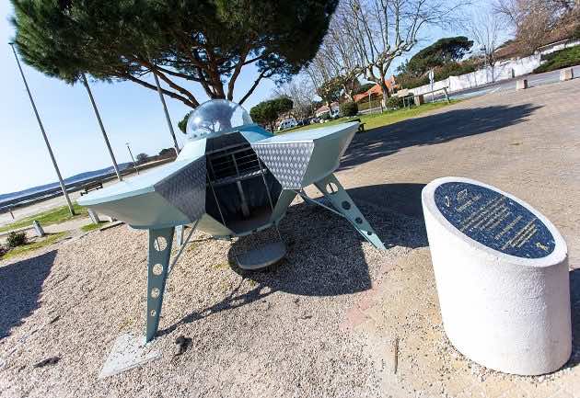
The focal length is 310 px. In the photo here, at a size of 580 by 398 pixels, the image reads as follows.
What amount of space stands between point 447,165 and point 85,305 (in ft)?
26.9

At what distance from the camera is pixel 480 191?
2.57 metres

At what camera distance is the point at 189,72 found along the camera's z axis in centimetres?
1566

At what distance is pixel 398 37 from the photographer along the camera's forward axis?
2720 centimetres

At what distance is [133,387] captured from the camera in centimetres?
309

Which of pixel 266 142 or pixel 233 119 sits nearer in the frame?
pixel 266 142

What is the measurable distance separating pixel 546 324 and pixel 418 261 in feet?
6.33

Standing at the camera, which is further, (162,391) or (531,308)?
(162,391)

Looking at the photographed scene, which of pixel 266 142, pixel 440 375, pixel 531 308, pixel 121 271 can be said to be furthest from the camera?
pixel 121 271

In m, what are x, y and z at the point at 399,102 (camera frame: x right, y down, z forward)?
(10.70, -9.48, 30.25)

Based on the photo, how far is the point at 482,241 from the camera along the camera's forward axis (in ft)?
6.92

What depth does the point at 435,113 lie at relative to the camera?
62.1 feet

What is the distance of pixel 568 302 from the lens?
2.14 m

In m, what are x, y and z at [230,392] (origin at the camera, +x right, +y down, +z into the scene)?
(-0.53, 1.72, 2.73)

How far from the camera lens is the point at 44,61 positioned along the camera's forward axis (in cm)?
1048

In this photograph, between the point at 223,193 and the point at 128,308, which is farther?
the point at 223,193

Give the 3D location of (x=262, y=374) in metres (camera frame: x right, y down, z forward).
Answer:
(-0.25, 1.62, 2.84)

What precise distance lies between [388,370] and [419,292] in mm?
1121

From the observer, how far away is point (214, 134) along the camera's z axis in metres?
5.25

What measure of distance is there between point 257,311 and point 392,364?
5.86ft

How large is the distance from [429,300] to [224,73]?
51.1ft

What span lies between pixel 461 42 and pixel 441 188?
230 feet

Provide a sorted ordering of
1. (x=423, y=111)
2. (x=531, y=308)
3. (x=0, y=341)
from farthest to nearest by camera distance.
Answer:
(x=423, y=111)
(x=0, y=341)
(x=531, y=308)
